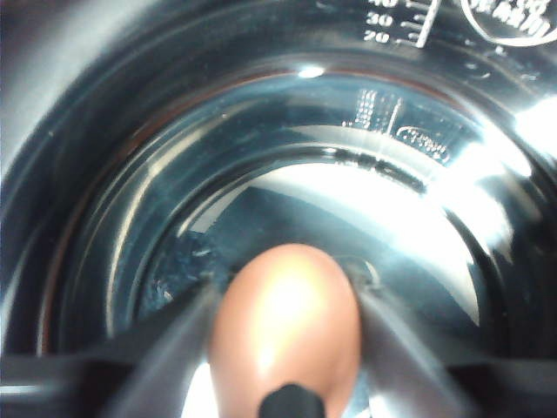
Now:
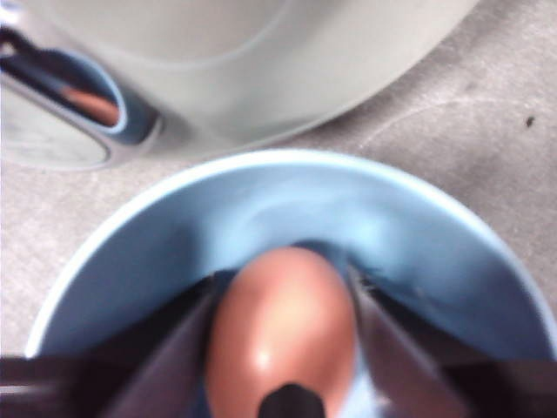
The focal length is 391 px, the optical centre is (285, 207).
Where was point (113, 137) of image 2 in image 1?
out of view
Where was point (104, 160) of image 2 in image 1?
out of view
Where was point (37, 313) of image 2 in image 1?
out of view
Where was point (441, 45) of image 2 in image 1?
out of view
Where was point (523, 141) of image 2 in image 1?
out of view
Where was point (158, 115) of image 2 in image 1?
out of view
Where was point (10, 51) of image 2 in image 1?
out of view
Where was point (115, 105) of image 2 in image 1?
out of view
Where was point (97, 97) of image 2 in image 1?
out of view
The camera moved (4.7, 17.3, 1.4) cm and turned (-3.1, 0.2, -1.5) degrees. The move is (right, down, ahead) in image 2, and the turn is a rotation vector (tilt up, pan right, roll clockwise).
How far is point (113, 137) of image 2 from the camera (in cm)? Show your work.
Match in image 1: out of view, so can't triangulate
Depth ≈ 8.2 cm
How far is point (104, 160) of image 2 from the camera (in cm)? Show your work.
Match in image 1: out of view, so can't triangulate
Depth ≈ 9.2 cm
